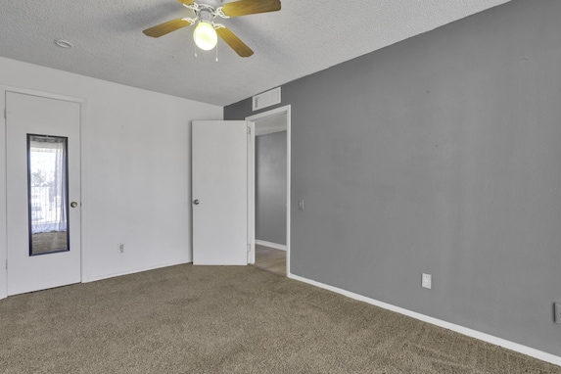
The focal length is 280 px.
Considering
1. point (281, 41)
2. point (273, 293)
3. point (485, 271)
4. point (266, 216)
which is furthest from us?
point (266, 216)

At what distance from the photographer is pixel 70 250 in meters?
3.35

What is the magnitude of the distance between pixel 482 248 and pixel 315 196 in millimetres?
1673

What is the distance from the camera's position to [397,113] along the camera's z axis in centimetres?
262

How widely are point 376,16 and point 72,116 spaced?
343 centimetres

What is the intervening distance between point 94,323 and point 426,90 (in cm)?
348

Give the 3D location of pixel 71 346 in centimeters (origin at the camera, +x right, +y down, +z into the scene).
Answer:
(-153, 117, 205)

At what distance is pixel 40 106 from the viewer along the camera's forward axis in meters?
3.16

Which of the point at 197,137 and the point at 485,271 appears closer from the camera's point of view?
the point at 485,271

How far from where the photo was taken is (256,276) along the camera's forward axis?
3644 mm

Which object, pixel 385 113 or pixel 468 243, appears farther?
pixel 385 113

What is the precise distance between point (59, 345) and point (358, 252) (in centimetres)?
263

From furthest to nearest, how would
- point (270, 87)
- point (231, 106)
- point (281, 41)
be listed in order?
point (231, 106), point (270, 87), point (281, 41)

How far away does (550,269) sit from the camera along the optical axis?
72.4 inches

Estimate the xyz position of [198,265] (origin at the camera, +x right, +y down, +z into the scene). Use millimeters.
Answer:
(-1215, 1168, 4149)

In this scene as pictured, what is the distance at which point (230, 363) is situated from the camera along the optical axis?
1835mm

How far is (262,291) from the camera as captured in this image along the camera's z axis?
10.3 feet

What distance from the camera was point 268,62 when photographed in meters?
3.00

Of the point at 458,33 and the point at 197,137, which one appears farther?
the point at 197,137

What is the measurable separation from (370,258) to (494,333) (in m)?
1.08

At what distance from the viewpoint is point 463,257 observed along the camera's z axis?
2.20m

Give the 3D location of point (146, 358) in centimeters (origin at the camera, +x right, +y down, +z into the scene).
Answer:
(-91, 117, 189)

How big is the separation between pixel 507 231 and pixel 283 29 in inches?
91.5
